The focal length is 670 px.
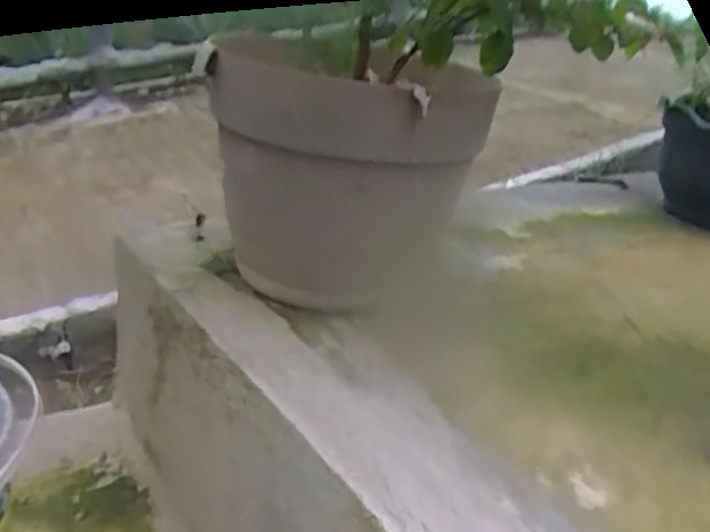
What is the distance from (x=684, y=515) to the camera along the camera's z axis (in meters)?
0.434

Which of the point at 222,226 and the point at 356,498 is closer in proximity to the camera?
the point at 356,498

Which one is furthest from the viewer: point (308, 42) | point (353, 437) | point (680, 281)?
point (680, 281)

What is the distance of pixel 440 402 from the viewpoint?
0.519 meters

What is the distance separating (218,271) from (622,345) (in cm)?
39.8

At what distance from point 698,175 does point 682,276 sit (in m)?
0.256

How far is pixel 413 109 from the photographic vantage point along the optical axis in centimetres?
51.2

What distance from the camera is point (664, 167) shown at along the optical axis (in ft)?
3.385

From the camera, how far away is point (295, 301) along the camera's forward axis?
63.0 cm

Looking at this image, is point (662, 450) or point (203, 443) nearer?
point (662, 450)

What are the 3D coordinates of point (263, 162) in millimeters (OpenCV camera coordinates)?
(-77, -87, 557)

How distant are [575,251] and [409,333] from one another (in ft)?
1.126

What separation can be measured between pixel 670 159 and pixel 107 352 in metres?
1.339

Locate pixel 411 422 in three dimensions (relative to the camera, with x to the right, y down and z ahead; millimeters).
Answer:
(42, 115, 489)

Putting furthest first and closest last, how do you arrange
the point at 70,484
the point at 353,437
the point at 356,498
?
the point at 70,484, the point at 353,437, the point at 356,498

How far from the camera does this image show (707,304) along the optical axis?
2.428ft

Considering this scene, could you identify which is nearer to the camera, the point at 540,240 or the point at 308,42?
the point at 308,42

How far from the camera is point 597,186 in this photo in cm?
111.2

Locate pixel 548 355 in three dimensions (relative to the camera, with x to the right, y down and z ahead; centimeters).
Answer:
(17.2, 8.0, 59.3)

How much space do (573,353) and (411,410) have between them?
0.604 feet

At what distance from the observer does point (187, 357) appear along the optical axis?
1.967 ft

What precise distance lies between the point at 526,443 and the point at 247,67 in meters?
0.371

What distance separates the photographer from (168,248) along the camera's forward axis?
70.6cm
